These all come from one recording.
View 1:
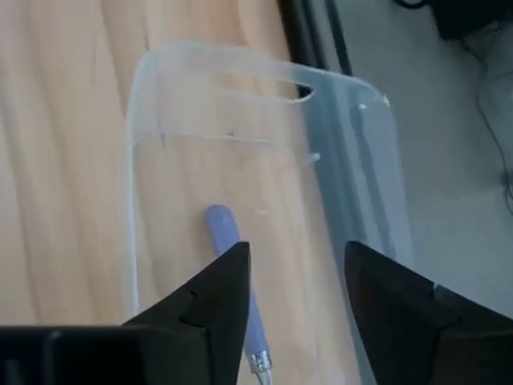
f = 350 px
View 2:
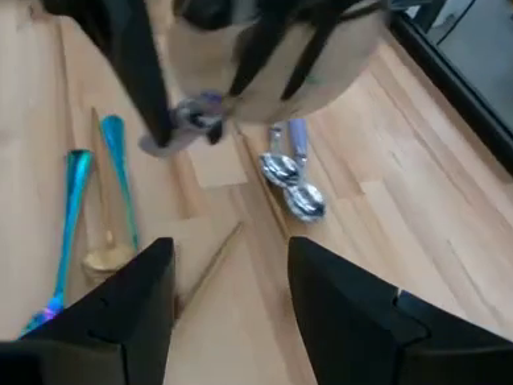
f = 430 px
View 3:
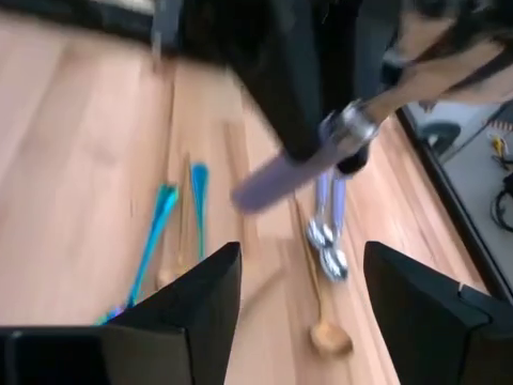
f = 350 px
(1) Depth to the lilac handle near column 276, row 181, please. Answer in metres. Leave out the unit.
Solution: 0.132
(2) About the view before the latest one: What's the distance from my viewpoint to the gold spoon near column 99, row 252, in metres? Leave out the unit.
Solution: 0.281
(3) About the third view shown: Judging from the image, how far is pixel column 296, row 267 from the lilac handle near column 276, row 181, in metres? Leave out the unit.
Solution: 0.231
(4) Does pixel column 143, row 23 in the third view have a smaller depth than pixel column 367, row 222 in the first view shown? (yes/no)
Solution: No.
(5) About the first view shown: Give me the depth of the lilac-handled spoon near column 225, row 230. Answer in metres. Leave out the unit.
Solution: 0.218
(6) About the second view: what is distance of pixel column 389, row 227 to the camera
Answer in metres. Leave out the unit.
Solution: 0.365
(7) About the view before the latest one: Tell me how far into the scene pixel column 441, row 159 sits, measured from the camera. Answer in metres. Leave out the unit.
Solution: 0.425
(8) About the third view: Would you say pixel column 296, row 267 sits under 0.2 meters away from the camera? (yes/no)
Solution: No.
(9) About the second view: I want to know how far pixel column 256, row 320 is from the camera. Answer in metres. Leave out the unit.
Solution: 0.291
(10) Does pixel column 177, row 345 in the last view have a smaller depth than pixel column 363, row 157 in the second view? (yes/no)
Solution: Yes.
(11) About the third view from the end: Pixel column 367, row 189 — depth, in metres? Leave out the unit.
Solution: 0.225
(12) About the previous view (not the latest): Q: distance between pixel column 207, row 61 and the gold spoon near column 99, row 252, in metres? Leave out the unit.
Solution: 0.196
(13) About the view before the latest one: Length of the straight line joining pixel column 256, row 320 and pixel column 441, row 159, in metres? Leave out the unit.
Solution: 0.247
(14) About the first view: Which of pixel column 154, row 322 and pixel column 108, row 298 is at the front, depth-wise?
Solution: pixel column 154, row 322
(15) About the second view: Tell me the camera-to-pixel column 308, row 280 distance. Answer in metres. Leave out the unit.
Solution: 0.097
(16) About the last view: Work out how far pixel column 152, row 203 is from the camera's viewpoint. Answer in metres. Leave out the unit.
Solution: 0.345
